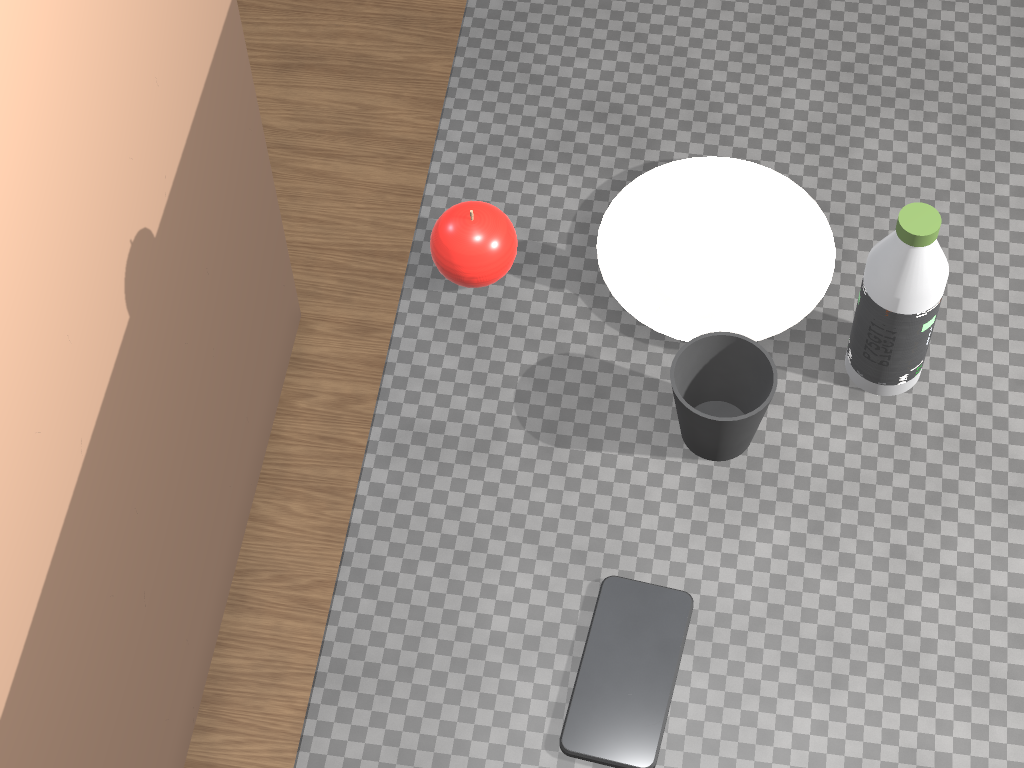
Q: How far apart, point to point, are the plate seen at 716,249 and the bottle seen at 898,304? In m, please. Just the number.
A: 0.22
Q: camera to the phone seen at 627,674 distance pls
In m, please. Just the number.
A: 1.31
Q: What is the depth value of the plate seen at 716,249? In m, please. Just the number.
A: 1.52
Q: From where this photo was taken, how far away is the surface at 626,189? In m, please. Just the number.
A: 1.54
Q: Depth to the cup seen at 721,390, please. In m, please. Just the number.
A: 1.43
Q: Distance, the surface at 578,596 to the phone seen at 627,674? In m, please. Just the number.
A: 0.07
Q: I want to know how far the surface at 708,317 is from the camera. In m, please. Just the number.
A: 1.48
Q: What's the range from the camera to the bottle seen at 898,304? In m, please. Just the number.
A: 1.35
